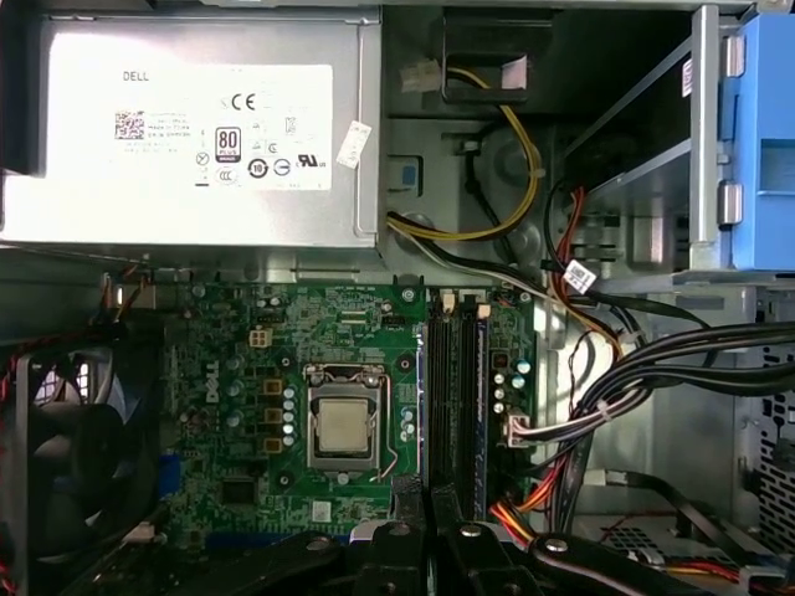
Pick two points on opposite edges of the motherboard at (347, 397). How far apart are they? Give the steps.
Physical size: about 15.6 cm
Edges: (346, 534), (349, 285)
Size in the image = sqrt((349 - 346)^2 + (534 - 285)^2) = 249 px
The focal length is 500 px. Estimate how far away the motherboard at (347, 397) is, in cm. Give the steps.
Distance = focal length * physical size / size in the image = 500 * 15.6 / 249 = 31.3 cm
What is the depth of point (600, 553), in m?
0.099
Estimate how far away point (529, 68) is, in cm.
16.8
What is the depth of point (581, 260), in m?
0.310
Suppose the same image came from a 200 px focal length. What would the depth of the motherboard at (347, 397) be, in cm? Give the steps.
Distance = focal length * physical size / size in the image = 200 * 15.6 / 249 = 12.5 cm
